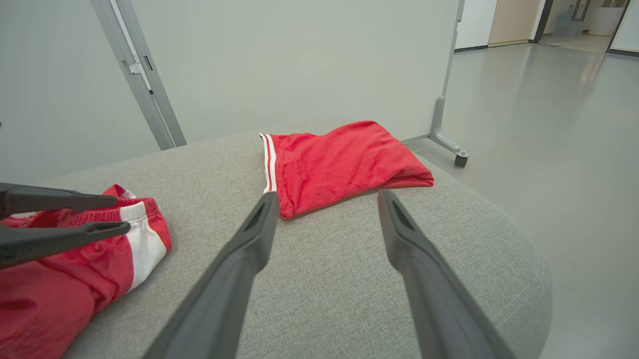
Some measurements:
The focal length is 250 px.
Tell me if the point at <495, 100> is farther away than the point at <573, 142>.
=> yes
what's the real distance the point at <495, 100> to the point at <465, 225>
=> They're about 193.0 cm apart.
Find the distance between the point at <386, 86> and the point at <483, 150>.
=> It's about 68.4 cm.
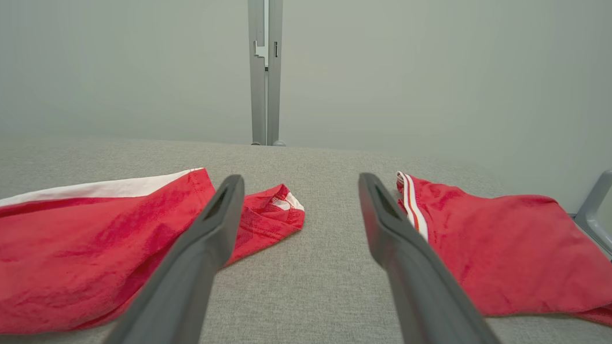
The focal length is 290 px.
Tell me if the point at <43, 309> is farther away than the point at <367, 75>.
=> no
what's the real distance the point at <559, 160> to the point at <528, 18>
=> They're about 42.5 cm apart.
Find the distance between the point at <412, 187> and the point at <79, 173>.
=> It's about 41.7 cm.
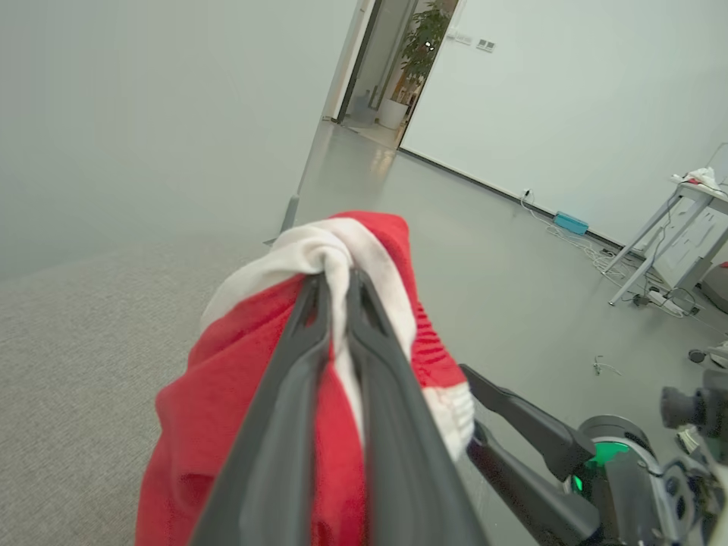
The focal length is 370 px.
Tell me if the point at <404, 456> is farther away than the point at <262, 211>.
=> no
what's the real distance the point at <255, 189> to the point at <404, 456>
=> They're about 108.7 cm apart.
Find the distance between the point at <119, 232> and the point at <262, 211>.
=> It's about 48.1 cm.
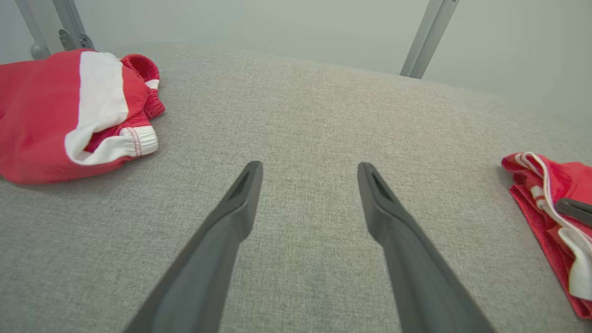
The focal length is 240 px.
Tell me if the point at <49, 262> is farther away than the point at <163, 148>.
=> no
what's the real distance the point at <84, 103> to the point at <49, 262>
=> They're about 12.4 cm apart.
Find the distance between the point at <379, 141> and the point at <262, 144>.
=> It's about 11.7 cm.
